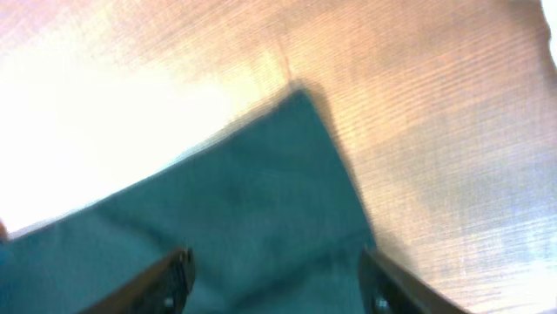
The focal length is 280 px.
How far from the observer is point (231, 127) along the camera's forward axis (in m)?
0.224

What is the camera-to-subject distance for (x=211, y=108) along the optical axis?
0.230 metres

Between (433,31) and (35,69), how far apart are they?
37.7 cm

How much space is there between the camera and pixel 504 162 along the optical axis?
0.167 m

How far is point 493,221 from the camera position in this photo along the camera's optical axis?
0.168 m

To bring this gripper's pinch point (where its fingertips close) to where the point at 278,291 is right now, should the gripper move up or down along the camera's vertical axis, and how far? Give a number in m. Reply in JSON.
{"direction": "down", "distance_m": 0.065}

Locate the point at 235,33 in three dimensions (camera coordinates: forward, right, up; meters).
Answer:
(0.225, -0.032, 0.098)

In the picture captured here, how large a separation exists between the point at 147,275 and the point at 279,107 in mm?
161

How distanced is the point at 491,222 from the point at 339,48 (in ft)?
0.481

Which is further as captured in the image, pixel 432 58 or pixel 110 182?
pixel 110 182

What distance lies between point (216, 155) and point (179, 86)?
0.226ft

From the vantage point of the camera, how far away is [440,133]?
0.177 meters

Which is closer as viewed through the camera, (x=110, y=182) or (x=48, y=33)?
(x=110, y=182)

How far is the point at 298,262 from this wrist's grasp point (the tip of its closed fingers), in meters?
0.118

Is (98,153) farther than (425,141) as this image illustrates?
Yes

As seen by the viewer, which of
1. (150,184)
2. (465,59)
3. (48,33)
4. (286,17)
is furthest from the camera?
(48,33)

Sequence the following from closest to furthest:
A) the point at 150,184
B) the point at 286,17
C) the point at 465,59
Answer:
the point at 465,59 → the point at 286,17 → the point at 150,184

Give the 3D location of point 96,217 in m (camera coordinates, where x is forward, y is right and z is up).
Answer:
(0.266, -0.171, -0.058)

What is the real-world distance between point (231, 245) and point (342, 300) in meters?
0.090

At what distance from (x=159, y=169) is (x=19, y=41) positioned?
0.234 metres

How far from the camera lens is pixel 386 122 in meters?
0.188

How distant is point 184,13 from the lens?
240 millimetres

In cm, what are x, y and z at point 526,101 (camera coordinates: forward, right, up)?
(16.4, 14.7, 3.2)

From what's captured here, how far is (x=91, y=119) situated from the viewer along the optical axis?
27.1 cm

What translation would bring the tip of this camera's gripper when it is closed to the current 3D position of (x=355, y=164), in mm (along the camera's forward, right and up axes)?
(99, 55, 29)

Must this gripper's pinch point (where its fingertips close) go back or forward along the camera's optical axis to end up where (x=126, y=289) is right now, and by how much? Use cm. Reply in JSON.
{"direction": "back", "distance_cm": 3.2}

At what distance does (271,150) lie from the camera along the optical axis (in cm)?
21.3
